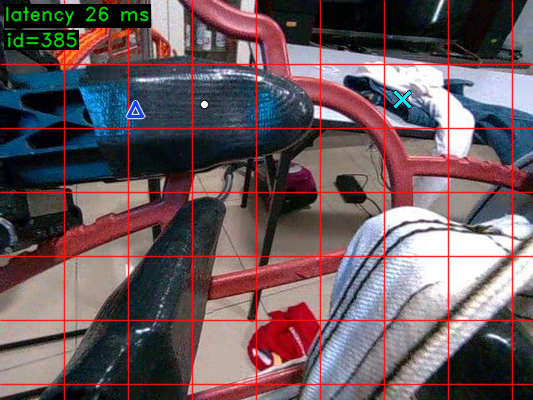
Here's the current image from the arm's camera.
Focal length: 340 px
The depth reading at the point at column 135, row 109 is 9.0 centimetres.
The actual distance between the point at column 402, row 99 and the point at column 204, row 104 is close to 74.7 centimetres.
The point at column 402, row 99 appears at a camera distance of 74.3 centimetres.
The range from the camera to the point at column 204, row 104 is 9.6 centimetres.
